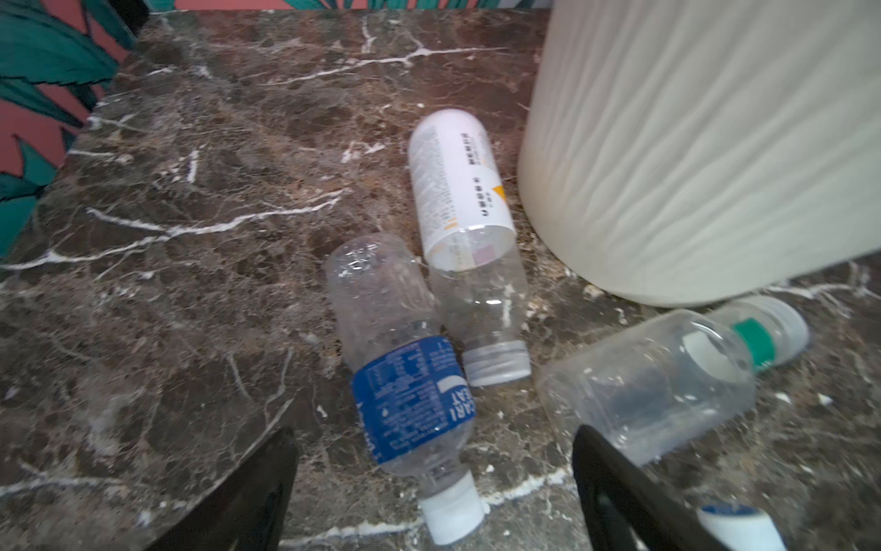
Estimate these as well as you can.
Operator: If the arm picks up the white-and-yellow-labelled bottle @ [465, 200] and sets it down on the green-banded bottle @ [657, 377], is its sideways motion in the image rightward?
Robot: yes
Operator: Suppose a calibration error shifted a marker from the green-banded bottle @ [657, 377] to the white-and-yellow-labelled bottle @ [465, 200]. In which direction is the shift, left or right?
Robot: left
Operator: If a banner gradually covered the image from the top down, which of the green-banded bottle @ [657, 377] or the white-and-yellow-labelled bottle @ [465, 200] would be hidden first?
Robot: the white-and-yellow-labelled bottle
